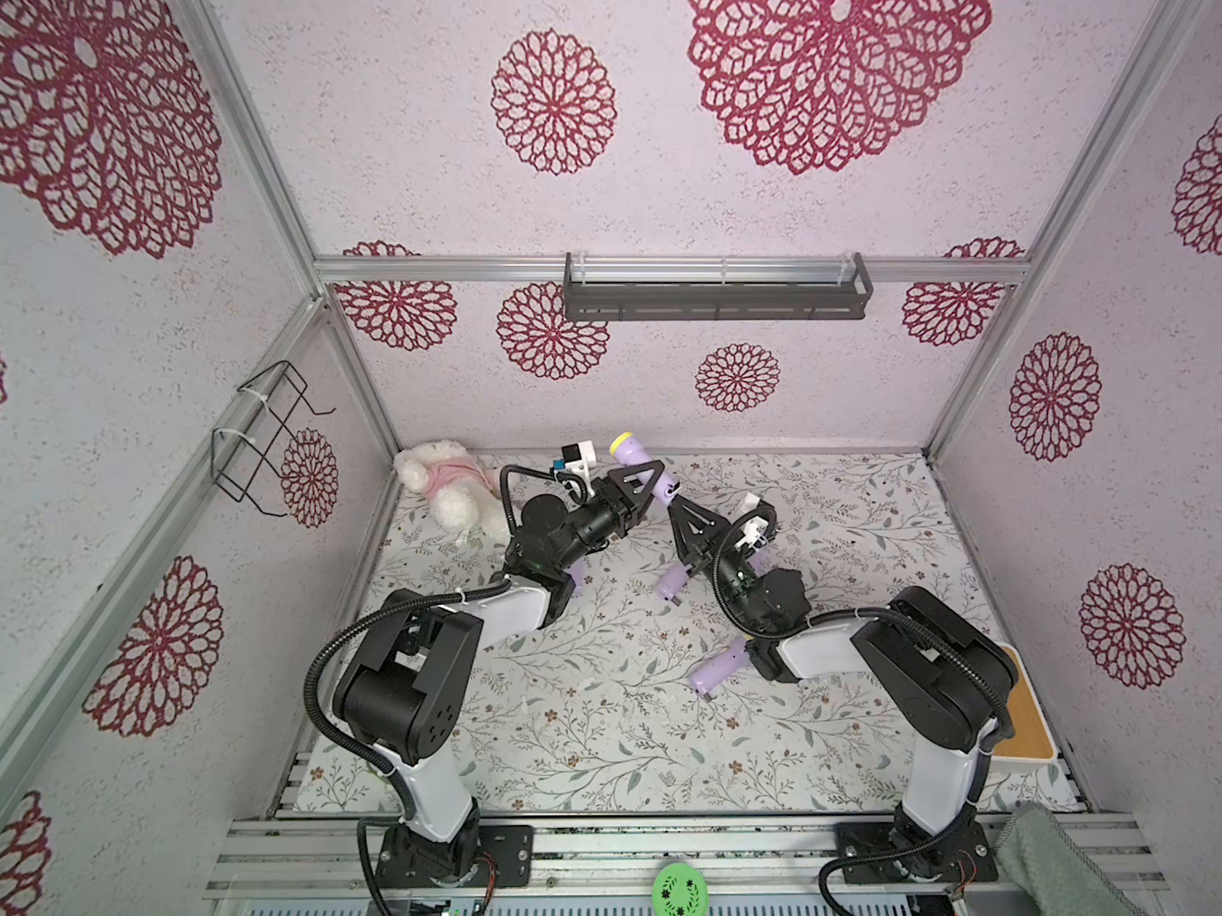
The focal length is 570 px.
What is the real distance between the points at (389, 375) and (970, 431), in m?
1.179
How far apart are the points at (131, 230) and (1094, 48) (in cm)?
119.0
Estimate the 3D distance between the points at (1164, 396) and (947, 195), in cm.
41.7
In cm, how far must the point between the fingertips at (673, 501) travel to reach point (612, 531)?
9.9
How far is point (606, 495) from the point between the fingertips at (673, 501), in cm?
10.7
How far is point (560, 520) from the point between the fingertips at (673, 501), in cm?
19.0
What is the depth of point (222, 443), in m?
0.728
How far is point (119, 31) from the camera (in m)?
0.611
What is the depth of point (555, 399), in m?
1.172
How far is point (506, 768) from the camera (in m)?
0.831
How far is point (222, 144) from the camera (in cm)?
76.0
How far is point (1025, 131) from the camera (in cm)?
81.0
